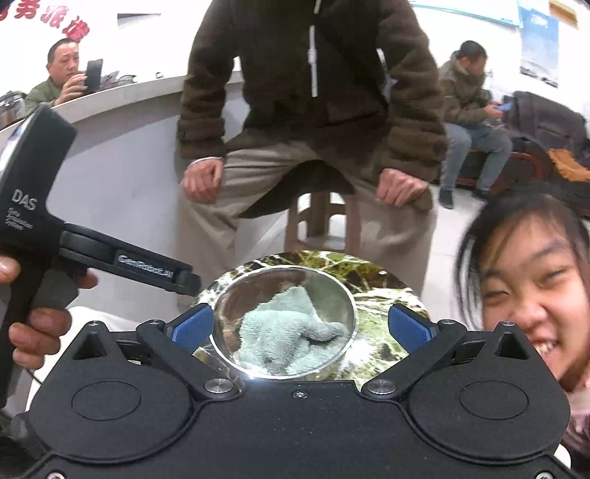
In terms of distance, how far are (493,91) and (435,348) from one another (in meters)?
2.369

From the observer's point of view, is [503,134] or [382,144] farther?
[503,134]

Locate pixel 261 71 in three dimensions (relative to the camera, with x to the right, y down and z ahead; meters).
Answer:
(-0.094, -0.405, 0.564)

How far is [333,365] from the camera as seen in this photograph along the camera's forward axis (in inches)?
7.51

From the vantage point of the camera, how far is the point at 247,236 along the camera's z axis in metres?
1.233

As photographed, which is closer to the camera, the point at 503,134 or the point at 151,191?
the point at 151,191

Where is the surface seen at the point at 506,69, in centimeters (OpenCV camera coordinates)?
(157.5, -133.8, 138.1)

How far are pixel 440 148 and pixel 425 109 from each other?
7.5cm

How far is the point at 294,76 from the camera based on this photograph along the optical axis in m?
0.555

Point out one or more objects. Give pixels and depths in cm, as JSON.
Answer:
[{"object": "small round green-marble table", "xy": [372, 273], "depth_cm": 36.1}, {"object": "pale green cloth", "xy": [280, 335], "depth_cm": 20.2}]

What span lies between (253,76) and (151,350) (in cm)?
68.4

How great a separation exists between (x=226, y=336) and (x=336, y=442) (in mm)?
208

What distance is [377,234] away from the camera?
0.574m

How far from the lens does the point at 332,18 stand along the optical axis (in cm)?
42.2

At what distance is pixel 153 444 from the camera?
3.5cm

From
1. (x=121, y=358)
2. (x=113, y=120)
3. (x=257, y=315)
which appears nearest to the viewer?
(x=121, y=358)

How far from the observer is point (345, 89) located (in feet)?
1.853

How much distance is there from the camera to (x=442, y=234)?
1252mm
